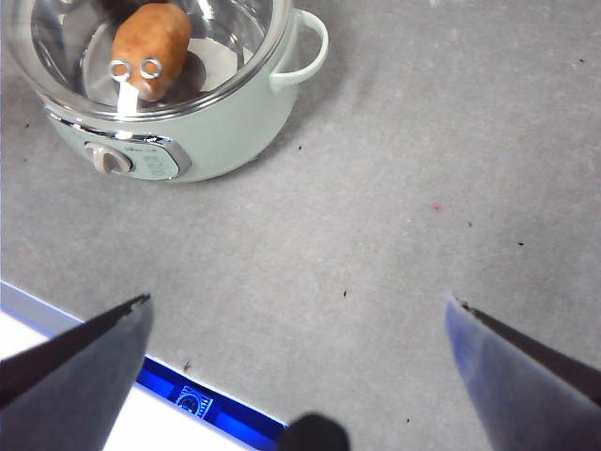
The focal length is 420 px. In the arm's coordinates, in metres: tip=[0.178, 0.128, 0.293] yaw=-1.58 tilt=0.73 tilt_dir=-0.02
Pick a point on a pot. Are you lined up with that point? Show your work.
Pot: pixel (230, 99)
Going straight down, the gripper lands at: (301, 357)
Error right in the image ≈ -0.059 m
Error up in the image ≈ 0.186 m
Image right, in the arm's axes = (cos(yaw), sin(yaw)) = (cos(-1.58), sin(-1.58)) = (-0.009, -1.000)
Image up, in the arm's axes = (-sin(yaw), cos(yaw)) = (1.000, -0.009)
Move = error right × image right + error up × image up = -0.059 × (-0.009, -1.000) + 0.186 × (1.000, -0.009) = (0.187, 0.057) m
Target = tip + move = (0.178, 0.128) + (0.187, 0.057) = (0.365, 0.185) m
Length of the move = √(0.187² + 0.057²) = 0.195 m
Lined up (within 0.02 m)? 0.195 ≥ 0.02, so no
